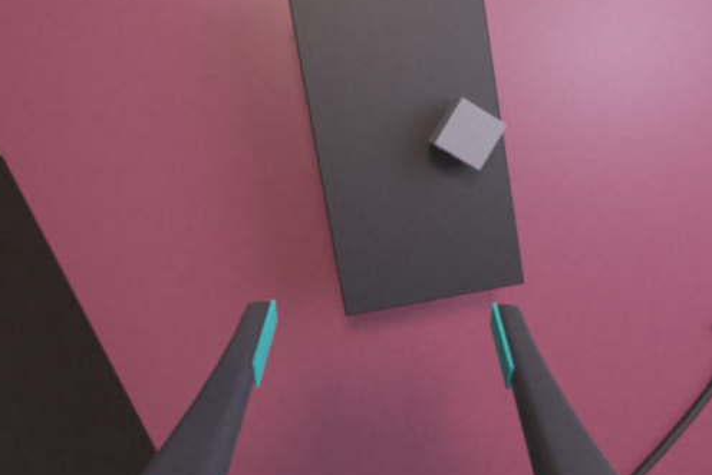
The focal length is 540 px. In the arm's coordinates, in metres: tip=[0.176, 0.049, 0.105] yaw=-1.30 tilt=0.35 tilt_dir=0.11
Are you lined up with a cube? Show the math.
Cube: pixel (467, 132)
Spot straight below the gripper: (370, 221)
Offset right in the picture ≈ 0.035 m
Offset up in the picture ≈ 0.038 m
Picture right, in the arm's axes = (cos(yaw), sin(yaw)) = (cos(-1.30), sin(-1.30)) = (0.267, -0.964)
Picture up, in the arm's axes = (-sin(yaw), cos(yaw)) = (0.964, 0.267)
Move = offset right × picture right + offset up × picture up = 0.035 × (0.267, -0.964) + 0.038 × (0.964, 0.267) = (0.046, -0.024) m
New position = tip + move = (0.176, 0.049) + (0.046, -0.024) = (0.222, 0.025) m
Distance to move = √(0.046² + (-0.024)²) = 0.052 m
Lined up (within 0.02 m)? 0.052 ≥ 0.02, so no
